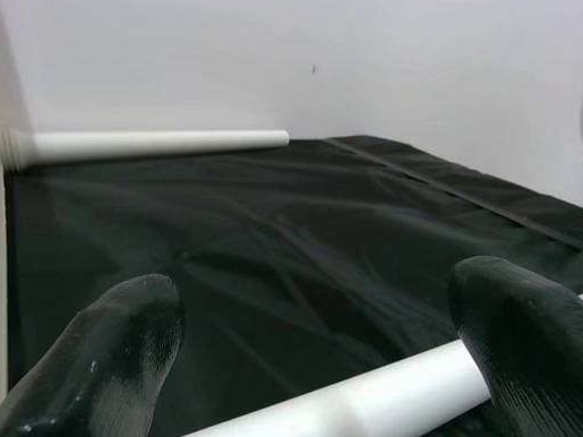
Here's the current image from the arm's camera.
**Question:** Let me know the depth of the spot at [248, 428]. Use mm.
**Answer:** about 166 mm

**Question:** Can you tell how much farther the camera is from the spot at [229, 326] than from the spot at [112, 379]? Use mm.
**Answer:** about 199 mm

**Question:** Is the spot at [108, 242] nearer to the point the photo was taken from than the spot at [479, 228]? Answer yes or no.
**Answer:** yes

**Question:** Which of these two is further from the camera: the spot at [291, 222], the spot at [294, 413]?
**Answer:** the spot at [291, 222]

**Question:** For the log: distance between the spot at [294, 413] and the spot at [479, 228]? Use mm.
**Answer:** about 322 mm

